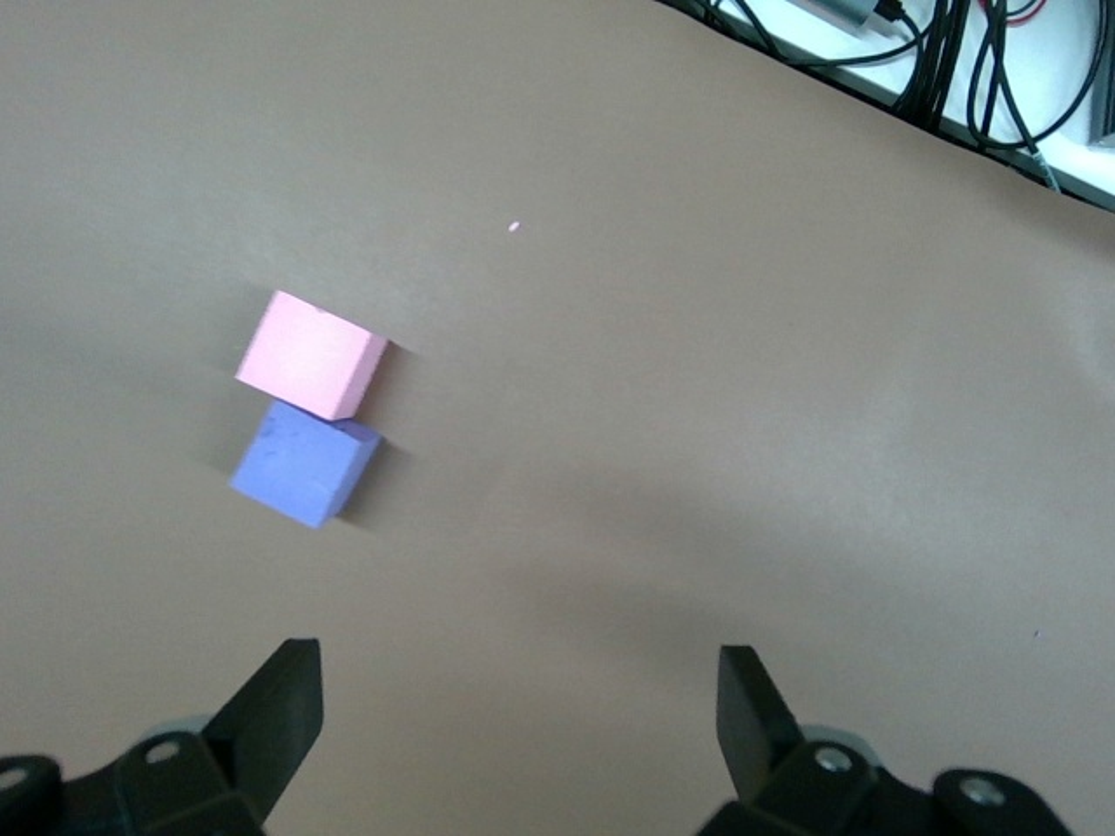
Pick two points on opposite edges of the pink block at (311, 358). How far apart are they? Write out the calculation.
Physical span: about 5.9 cm
Opposite edges: (291, 403), (332, 314)
Span in the image = sqrt((332 - 291)^2 + (403 - 314)^2) = 98 px
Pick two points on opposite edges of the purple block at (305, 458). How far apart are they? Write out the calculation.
Physical span: about 6.1 cm
Opposite edges: (280, 510), (324, 421)
Span in the image = sqrt((324 - 280)^2 + (510 - 421)^2) = 99 px
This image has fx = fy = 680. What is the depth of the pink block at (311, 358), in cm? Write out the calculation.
Distance from the camera = focal length * physical span / span in the image = 680 * 5.9 / 98 = 40.9 cm
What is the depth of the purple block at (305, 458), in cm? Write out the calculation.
Distance from the camera = focal length * physical span / span in the image = 680 * 6.1 / 99 = 41.9 cm
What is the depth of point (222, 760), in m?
0.112
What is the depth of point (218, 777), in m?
0.100
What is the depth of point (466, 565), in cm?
48.2
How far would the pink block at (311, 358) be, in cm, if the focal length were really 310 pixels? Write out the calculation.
Distance from the camera = focal length * physical span / span in the image = 310 * 5.9 / 98 = 18.7 cm
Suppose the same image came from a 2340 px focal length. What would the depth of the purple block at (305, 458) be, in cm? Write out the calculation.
Distance from the camera = focal length * physical span / span in the image = 2340 * 6.1 / 99 = 144.2 cm
